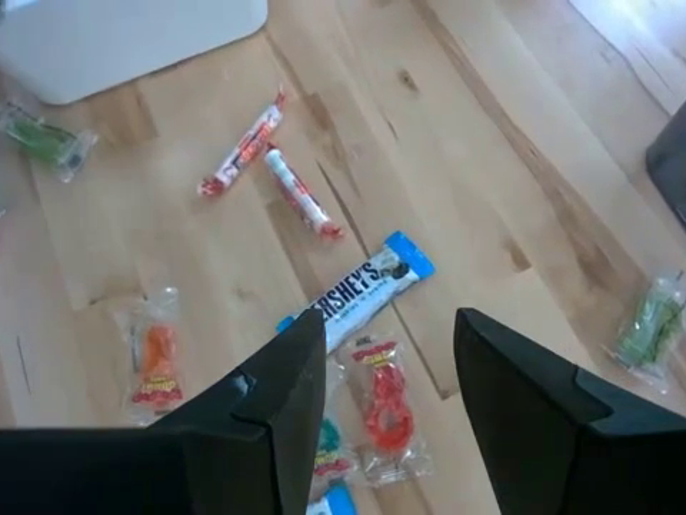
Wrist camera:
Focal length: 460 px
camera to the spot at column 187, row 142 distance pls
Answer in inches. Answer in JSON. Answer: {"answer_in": 12.5}
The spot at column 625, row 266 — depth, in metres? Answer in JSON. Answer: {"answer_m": 0.275}
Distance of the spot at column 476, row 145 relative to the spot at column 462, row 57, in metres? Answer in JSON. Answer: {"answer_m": 0.072}
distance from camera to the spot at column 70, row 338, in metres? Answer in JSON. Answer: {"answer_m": 0.279}
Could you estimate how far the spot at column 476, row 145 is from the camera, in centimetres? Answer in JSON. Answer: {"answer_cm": 30.6}
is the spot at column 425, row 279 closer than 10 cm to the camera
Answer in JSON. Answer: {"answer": false}
